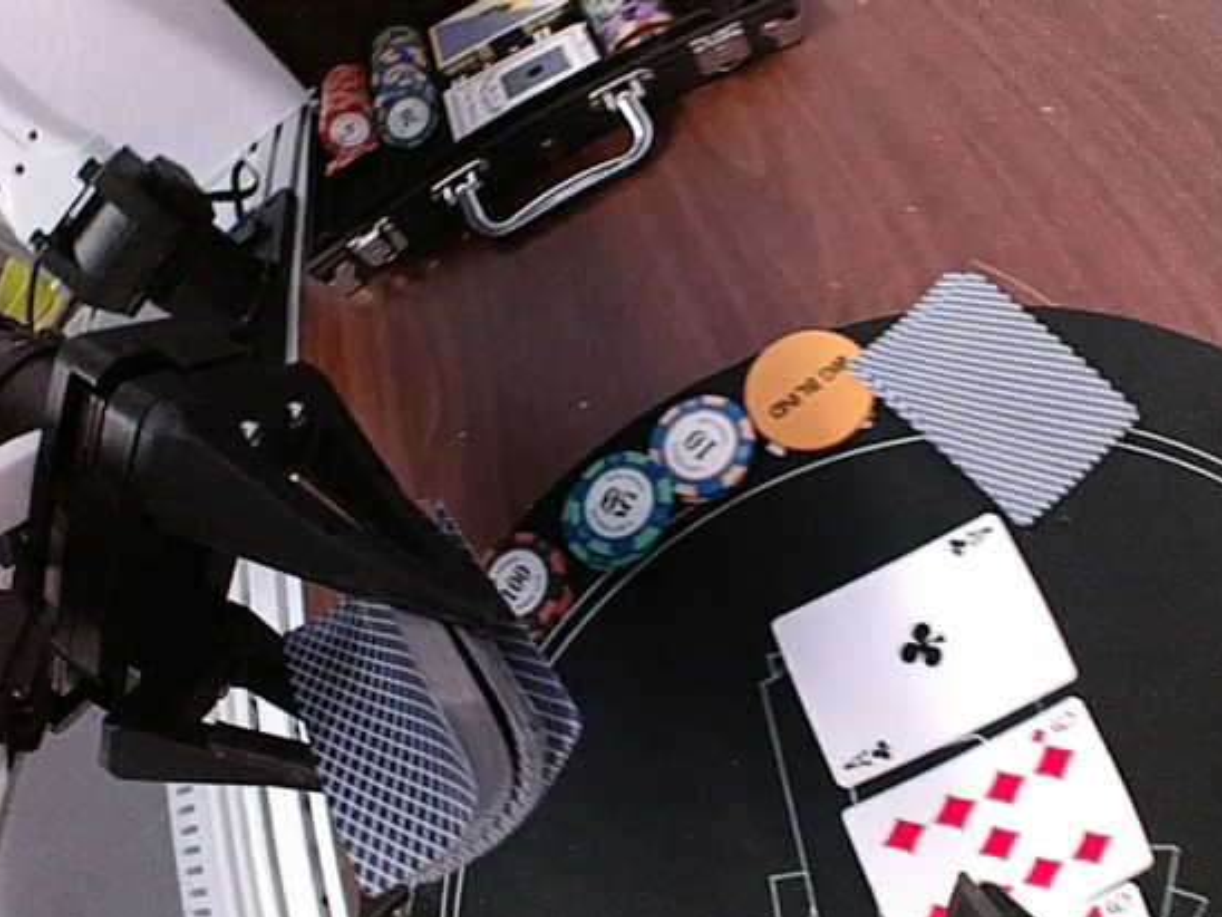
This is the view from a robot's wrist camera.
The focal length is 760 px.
is the orange button at (x=806, y=402) thinner than 5.3 centimetres across
1. Yes
2. No
1
From the camera, how far is the black case at (x=400, y=195)?
1. 16 centimetres
2. 10 centimetres
3. 23 centimetres
4. 35 centimetres
4
How far apart are the card at (x=935, y=645) and the black case at (x=400, y=195) in real space, point to point?
1. 9 centimetres
2. 63 centimetres
3. 33 centimetres
4. 18 centimetres
3
So which is further, the orange button at (x=806, y=402) or the card at (x=935, y=645)?
1. the orange button
2. the card
1
